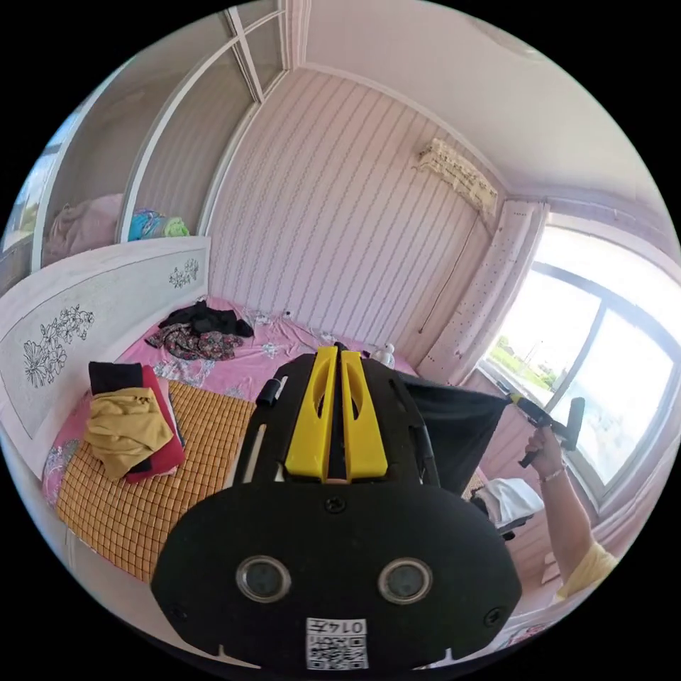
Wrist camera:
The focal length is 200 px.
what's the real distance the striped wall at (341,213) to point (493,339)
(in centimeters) The distance is about 224.3 centimeters.
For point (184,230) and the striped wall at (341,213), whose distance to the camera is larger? The striped wall at (341,213), I'd say.
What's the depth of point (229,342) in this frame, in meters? That's 1.344 meters.
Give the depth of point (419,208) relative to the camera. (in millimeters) It's about 1844 millimeters away.
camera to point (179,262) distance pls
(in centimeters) Approximately 122.7 centimeters.
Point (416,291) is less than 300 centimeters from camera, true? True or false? True
